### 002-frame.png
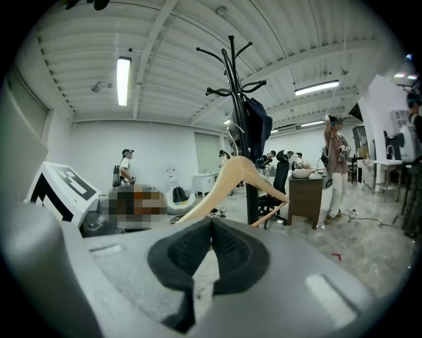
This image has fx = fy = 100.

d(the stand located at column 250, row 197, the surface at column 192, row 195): 2.57 m
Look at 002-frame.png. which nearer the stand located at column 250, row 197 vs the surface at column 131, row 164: the stand located at column 250, row 197
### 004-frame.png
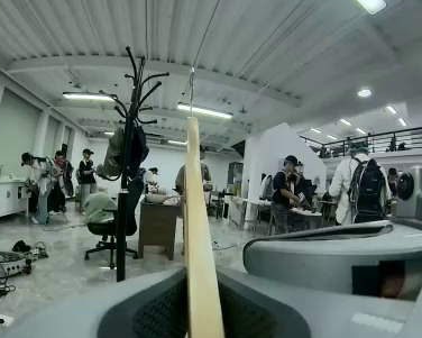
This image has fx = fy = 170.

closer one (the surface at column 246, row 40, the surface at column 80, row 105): the surface at column 246, row 40
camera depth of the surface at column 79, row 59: 2.03 m
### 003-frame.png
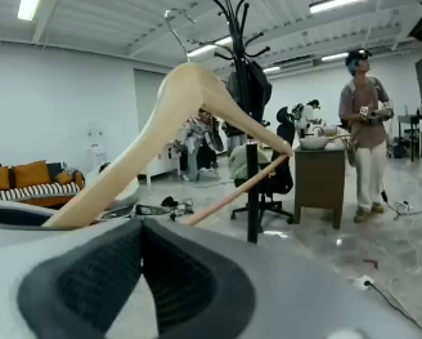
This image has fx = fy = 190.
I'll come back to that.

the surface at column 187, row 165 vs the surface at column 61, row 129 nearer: the surface at column 61, row 129
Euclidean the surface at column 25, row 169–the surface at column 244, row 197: 3.28 m
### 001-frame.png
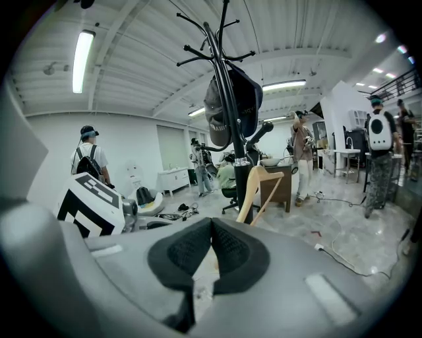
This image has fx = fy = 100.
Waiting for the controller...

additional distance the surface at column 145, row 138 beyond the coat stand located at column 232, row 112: 2.50 m
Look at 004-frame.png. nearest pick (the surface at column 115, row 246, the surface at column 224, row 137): the surface at column 115, row 246
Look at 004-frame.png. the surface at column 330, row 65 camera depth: 2.08 m
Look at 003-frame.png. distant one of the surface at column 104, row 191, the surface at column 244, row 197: the surface at column 244, row 197
